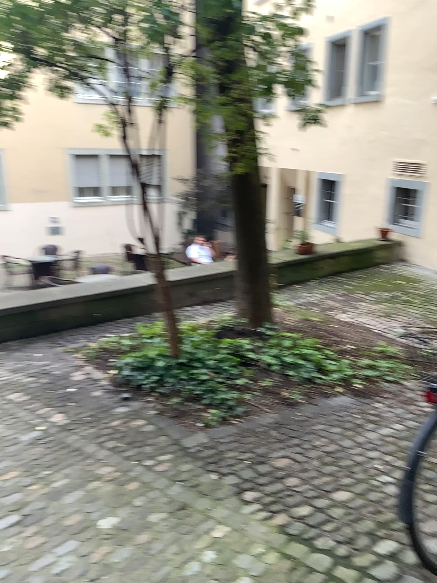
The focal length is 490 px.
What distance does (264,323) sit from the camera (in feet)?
15.4

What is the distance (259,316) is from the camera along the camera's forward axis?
4.68m

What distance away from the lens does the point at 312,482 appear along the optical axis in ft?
8.21

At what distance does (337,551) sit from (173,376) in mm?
1961

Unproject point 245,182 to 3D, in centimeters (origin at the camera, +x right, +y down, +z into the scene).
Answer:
(23, -84, 395)

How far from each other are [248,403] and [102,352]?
1747 mm

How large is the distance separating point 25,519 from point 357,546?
4.94ft

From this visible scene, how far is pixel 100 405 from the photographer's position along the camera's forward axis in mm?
3484

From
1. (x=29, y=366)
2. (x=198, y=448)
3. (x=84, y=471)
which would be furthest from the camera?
(x=29, y=366)

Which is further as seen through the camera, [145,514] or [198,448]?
[198,448]

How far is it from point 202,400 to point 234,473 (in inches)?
36.5

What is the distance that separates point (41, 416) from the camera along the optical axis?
11.0 feet

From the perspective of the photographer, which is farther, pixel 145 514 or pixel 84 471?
pixel 84 471

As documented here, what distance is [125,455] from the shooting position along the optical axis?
281cm

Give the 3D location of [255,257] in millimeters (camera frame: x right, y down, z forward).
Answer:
(340, -252, 4422)

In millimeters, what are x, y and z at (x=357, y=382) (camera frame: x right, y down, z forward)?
(1096, 764, 3809)

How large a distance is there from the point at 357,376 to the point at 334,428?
0.91m

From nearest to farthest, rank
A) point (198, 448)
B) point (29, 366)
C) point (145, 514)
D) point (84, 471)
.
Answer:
1. point (145, 514)
2. point (84, 471)
3. point (198, 448)
4. point (29, 366)

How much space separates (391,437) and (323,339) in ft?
5.19

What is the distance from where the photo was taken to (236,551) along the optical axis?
2.03m

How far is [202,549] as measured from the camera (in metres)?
2.05

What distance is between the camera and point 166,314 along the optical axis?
12.8 ft
